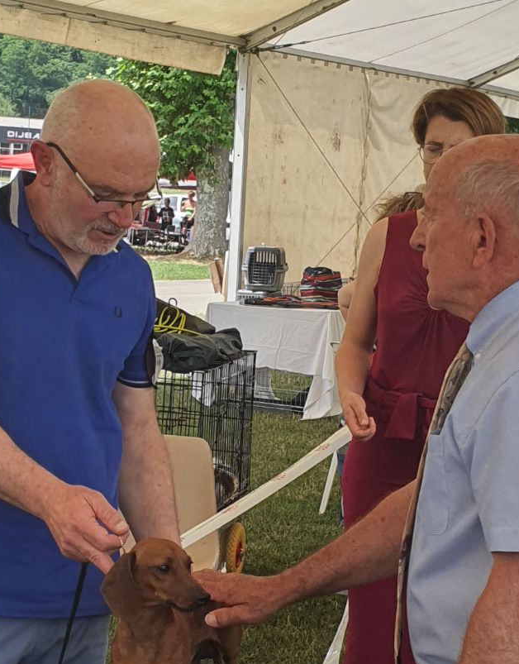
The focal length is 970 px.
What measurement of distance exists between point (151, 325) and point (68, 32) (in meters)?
6.56

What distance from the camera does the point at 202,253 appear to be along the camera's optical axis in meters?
25.4

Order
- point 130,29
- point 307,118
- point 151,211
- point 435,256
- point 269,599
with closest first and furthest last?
point 435,256, point 269,599, point 130,29, point 307,118, point 151,211

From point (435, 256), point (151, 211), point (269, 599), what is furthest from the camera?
point (151, 211)

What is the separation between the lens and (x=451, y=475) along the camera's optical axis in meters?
1.34

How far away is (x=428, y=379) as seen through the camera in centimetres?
264

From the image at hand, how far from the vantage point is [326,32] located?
31.4 ft

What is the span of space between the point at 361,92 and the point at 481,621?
32.8 feet

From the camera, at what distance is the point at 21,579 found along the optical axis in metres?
1.75

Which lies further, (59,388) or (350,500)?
(350,500)

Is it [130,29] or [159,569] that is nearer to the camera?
[159,569]

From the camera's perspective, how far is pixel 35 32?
7.75 meters

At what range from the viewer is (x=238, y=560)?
4.25 m

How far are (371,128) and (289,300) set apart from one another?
344 cm

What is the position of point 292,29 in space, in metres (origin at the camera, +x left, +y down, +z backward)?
(-0.32, -2.85, -9.29)

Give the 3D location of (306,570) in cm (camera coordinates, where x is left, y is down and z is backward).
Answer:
(-8, 43, -174)

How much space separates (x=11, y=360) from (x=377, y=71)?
9675mm

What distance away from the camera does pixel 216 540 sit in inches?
145

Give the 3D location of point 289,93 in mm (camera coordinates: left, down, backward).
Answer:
(-306, -2424, -9970)

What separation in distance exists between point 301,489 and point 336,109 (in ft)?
16.1

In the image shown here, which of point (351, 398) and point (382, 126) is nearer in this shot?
point (351, 398)

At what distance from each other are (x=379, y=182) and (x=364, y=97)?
3.25ft

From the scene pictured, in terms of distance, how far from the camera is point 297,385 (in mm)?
10302
